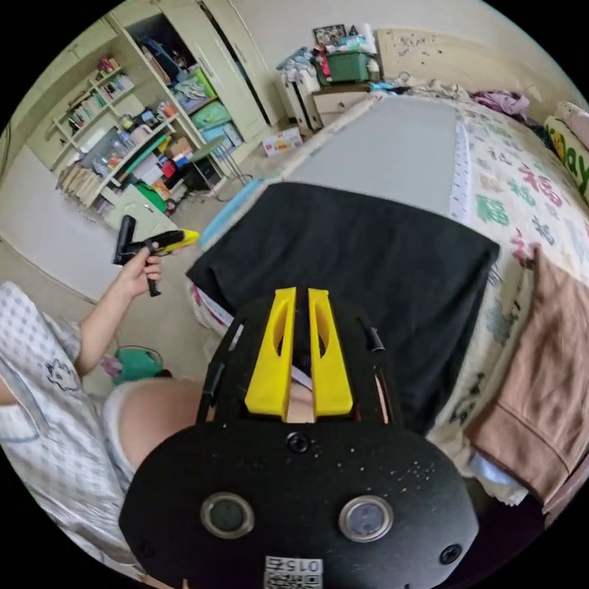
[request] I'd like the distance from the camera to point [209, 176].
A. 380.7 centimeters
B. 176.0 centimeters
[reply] B
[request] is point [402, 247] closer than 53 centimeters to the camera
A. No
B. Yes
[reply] B
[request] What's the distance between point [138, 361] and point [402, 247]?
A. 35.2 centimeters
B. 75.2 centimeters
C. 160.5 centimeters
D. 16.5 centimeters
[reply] C
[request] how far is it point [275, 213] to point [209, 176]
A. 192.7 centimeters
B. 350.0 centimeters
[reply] A
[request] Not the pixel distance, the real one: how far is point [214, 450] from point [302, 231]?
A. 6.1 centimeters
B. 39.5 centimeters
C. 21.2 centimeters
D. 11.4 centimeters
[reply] B
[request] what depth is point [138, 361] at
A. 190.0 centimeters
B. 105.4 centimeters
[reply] B
